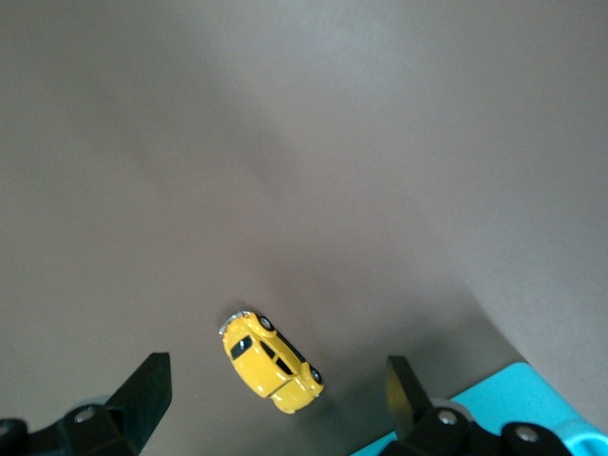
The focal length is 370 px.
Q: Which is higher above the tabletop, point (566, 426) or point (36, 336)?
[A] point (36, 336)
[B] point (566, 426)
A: B
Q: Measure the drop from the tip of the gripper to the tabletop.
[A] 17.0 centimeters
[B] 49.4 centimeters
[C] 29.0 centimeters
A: A
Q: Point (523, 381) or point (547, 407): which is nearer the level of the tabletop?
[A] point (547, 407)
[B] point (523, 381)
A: B
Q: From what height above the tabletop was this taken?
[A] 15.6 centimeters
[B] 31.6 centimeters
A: B
